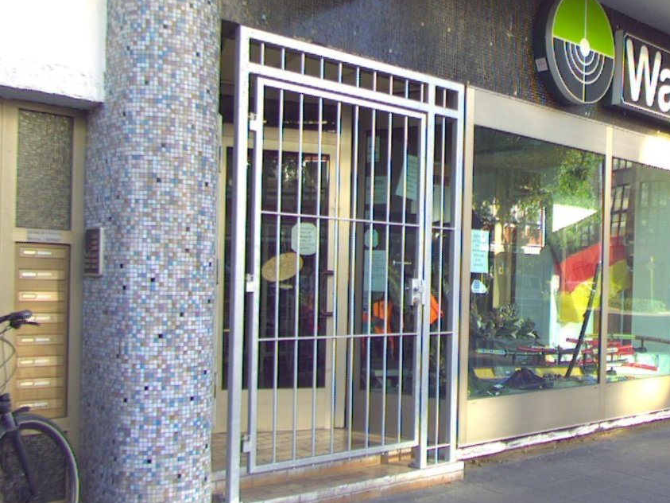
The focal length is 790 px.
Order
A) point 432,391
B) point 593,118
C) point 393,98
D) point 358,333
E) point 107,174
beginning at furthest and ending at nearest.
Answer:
1. point 593,118
2. point 358,333
3. point 432,391
4. point 393,98
5. point 107,174

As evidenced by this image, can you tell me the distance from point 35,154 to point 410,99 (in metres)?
2.27

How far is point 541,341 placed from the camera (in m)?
7.52

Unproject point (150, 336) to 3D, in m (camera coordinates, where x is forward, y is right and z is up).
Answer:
(4.03, -0.90, -0.41)

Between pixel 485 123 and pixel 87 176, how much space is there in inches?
107

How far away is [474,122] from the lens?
18.1 feet

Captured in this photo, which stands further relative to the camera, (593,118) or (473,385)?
(593,118)

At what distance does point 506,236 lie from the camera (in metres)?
7.93

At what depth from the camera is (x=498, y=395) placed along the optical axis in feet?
18.5

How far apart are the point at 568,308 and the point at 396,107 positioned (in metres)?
3.47

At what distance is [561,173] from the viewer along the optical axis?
45.3ft

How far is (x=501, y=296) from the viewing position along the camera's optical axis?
25.9 ft

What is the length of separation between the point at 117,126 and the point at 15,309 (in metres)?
1.06

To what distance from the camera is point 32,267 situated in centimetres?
435

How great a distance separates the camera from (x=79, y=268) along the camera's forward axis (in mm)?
4464

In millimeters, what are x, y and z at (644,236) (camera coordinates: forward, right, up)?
(8053, 3290, 152)

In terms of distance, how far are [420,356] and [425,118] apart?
1.52 m

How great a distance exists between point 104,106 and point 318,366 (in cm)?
185

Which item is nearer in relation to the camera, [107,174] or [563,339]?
[107,174]

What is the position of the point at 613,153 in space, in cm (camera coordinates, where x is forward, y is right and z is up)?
(662, 241, 82)

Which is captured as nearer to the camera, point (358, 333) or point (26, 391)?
point (26, 391)

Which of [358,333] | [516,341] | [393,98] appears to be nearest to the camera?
[393,98]

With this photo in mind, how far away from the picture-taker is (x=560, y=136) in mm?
6157
